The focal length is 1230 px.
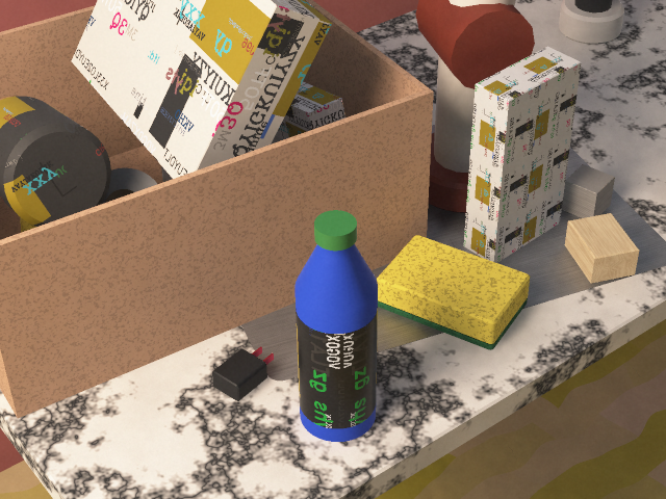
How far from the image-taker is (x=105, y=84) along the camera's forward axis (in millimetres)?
1083

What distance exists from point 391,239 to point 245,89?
22.9 cm

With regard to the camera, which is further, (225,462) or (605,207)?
(605,207)

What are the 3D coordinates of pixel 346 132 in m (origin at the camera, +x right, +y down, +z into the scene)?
(0.011, -0.096, 1.007)

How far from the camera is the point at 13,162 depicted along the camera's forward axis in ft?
3.166

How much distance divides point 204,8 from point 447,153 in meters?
0.298

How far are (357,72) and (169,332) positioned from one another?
0.300 m

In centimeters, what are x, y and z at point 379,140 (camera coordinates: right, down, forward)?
(3.9, -9.2, 103.3)

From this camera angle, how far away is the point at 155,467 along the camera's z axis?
3.084ft

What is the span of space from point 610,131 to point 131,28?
524 mm

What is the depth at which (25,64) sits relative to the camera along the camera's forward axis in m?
1.149

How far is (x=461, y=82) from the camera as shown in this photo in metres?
1.090

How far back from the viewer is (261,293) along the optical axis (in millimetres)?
1056

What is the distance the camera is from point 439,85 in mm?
1140

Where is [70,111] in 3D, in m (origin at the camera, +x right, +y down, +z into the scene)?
(-0.258, -0.135, 1.204)

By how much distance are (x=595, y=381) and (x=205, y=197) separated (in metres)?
1.109

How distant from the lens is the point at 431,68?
1.397 meters

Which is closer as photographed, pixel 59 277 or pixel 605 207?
pixel 59 277

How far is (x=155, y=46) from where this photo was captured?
103.4 centimetres

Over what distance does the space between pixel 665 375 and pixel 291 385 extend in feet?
3.524
